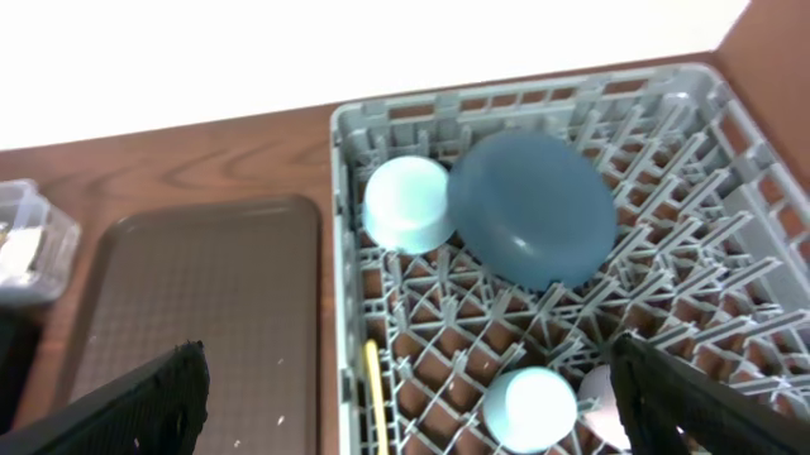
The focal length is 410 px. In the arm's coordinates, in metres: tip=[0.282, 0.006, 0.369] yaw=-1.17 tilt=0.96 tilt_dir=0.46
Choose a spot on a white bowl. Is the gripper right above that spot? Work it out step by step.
White bowl: at (406, 220)
Going straight down, the gripper lands at: (431, 445)
Offset right in the picture ≈ -0.019 m
Offset up in the picture ≈ 0.211 m
Picture right, in the arm's axes = (cos(yaw), sin(yaw)) = (cos(-1.17), sin(-1.17)) = (0.390, -0.921)
Picture up, in the arm's axes = (-sin(yaw), cos(yaw)) = (0.921, 0.390)
Move = offset right × picture right + offset up × picture up = -0.019 × (0.390, -0.921) + 0.211 × (0.921, 0.390) = (0.187, 0.100) m
New position = tip + move = (0.282, 0.006) + (0.187, 0.100) = (0.469, 0.106) m
Length of the move = √(0.187² + 0.100²) = 0.212 m
Lined up (within 0.02 m)? 0.212 ≥ 0.02, so no
